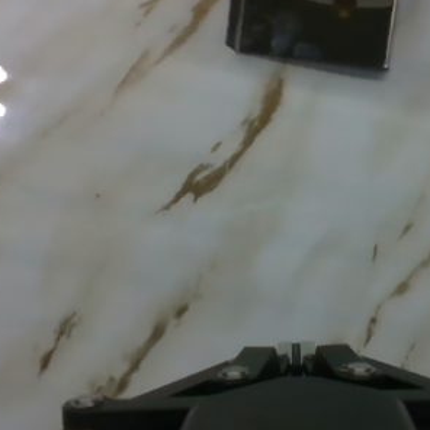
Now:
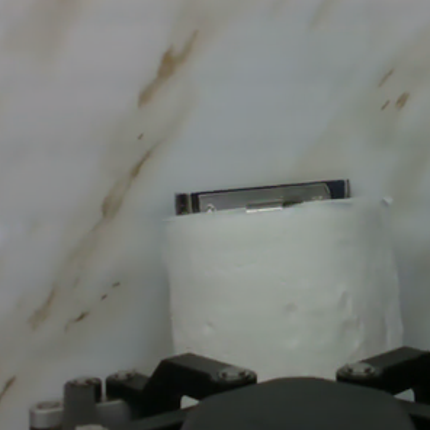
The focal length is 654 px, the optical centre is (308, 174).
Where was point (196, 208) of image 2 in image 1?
out of view
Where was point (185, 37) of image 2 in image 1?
out of view
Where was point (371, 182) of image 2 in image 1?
out of view
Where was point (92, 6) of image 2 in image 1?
out of view
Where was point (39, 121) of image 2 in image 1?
out of view
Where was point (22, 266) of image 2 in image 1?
out of view
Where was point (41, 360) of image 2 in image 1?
out of view
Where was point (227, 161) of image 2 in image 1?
out of view
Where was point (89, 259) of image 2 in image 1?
out of view
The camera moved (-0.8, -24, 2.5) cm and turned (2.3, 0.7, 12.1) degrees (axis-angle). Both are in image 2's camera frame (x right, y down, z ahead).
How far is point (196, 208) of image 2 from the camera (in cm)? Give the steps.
In image 1: out of view, so can't triangulate
Depth by eye ≈ 38.9 cm
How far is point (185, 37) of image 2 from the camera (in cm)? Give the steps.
In image 1: out of view, so can't triangulate
Depth by eye ≈ 40.1 cm
